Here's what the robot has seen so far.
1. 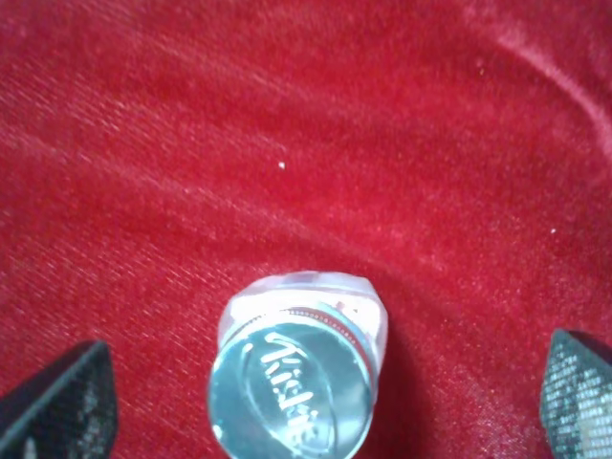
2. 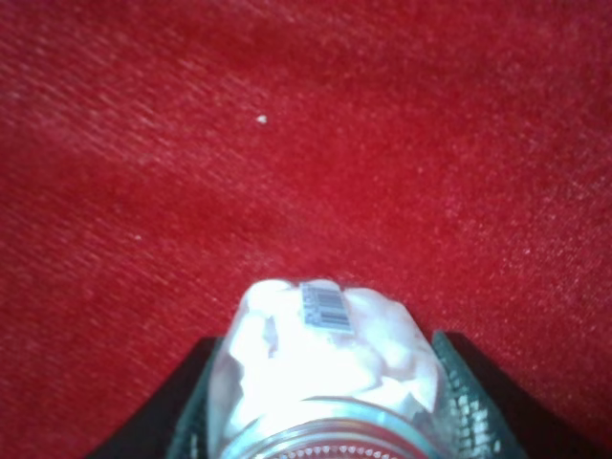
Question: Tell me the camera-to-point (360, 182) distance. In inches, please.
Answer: I'd say 5.6 inches.

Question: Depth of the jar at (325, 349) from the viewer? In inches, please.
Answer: Somewhere near 3.7 inches.

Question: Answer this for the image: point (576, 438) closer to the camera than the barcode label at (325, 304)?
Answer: yes

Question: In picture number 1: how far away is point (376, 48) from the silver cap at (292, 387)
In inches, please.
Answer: I'd say 4.8 inches.

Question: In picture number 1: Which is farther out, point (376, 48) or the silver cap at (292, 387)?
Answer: point (376, 48)

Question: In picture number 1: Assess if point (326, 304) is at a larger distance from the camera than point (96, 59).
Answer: no

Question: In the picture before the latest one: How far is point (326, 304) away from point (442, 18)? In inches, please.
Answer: Just about 4.5 inches.

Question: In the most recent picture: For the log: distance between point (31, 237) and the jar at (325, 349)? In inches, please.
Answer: It's about 3.7 inches.

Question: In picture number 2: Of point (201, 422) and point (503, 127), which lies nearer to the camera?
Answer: Point (201, 422) is the nearer one.

